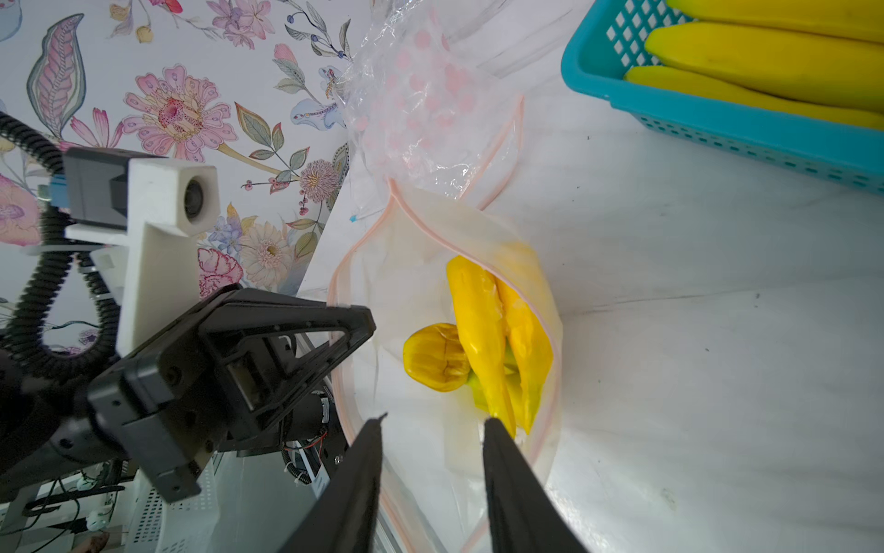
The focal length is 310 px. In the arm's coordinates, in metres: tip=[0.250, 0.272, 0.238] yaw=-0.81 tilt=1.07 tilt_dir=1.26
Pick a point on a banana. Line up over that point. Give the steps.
Banana: at (483, 335)
Where the gripper would land: (612, 424)
Offset right in the image: about -0.035 m
Offset up in the image: about 0.050 m
Image right, in the arm's axes = (cos(yaw), sin(yaw)) = (cos(-0.81), sin(-0.81)) = (0.689, -0.724)
Image up, in the arm's axes = (-sin(yaw), cos(yaw)) = (0.724, 0.689)
Move = offset right * image right + offset up * image up = -0.035 * (0.689, -0.724) + 0.050 * (0.724, 0.689) = (0.012, 0.060) m
New position = tip + move = (0.250, 0.272) + (0.012, 0.060) = (0.262, 0.332) m
Distance to move = sqrt(0.012^2 + 0.060^2) = 0.061 m
Already lined up (within 0.02 m)? 0.061 >= 0.02, so no
